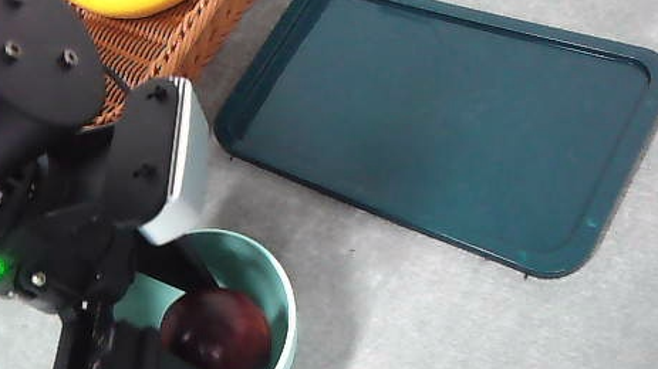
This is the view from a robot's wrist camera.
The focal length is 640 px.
Would a person carrying the dark teal tray at [489, 132] over to the bowl at [242, 264] have to move it toward the right or the left side of the photo? Answer: Left.
Regarding the picture, is the dark teal tray at [489, 132] down or up from the bowl at [242, 264]? Answer: Up.
To get the dark teal tray at [489, 132] over to the basket at [195, 40], would it have to go right or left in the image? Answer: Left.
